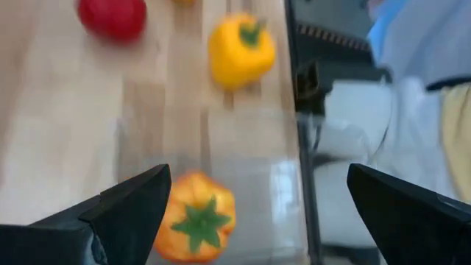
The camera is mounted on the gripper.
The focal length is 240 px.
[request] gap between jaw tips and the orange-red pepper near (195, 224)? Answer in cm. Number only.
[reply] 11.7
